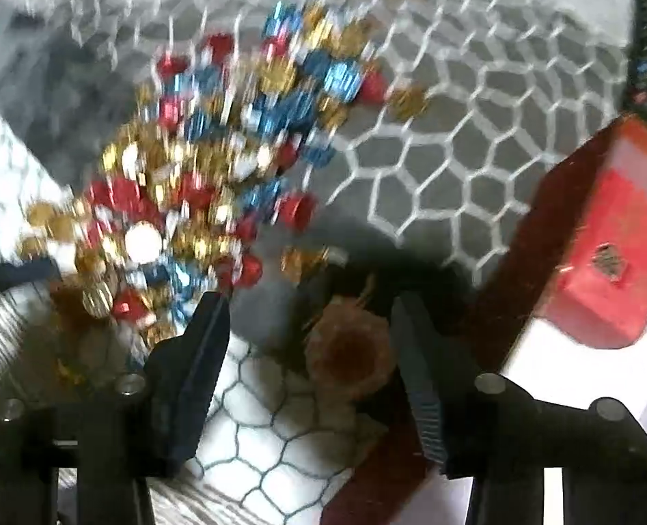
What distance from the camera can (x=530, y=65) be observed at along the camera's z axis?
258 millimetres

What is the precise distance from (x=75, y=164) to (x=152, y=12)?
13.9cm

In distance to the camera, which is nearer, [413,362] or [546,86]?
[413,362]

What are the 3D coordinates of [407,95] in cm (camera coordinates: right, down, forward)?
(5.6, -10.9, 25.8)

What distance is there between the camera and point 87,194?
26.1 centimetres

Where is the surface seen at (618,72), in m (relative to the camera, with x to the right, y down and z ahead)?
(0.242, -0.142, 0.254)

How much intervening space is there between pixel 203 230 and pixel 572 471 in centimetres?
22.0

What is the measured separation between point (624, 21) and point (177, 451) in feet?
1.396

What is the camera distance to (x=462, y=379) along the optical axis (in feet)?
0.300

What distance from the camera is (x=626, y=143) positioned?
16.9 centimetres

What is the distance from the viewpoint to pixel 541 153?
0.251 meters

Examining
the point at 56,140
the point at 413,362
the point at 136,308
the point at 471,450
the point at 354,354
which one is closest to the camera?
the point at 471,450

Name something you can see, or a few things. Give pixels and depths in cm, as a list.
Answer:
- red packet [620,263]: 17.7 cm

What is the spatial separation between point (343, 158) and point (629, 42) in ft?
0.916

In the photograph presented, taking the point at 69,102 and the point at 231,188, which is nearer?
the point at 231,188

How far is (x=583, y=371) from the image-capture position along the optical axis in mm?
233

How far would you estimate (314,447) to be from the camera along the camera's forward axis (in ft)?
0.782

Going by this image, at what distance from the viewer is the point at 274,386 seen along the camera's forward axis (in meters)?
0.244
